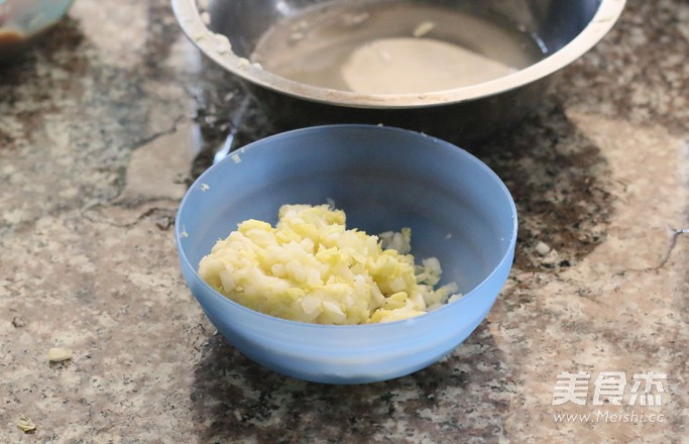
What's the z-distance of the blue plastic bowl @ (375, 207) from the camera?
[1] 428 mm [2] 1041 mm [3] 668 mm [4] 1623 mm
3
Measure how much further back the point at (486, 41) is relative to the mashed food filling @ (324, 269).
[1] 210 mm [2] 416 mm
1
From this vantage point, how far off is the blue bowl rim @ (344, 126)?
[1] 651 mm [2] 138 mm [3] 300 mm [4] 1413 mm
1
I need to know: is the point at (612, 3) over 400 mm from the camera?
[1] Yes [2] No
1
depth of the point at (28, 292)
[1] 641 mm [2] 311 mm
1
Estimate the real-world distance between the blue bowl rim @ (344, 126) and the blue plastic bowl @ (375, 207).
[1] 45 mm [2] 80 mm
1
How far back from the lens is the point at (544, 184)?
[1] 705 mm [2] 340 mm
1
How long would a straight line from the point at (544, 184) to the mashed food filling @ (324, 269) be?
[1] 116 mm [2] 174 mm
2
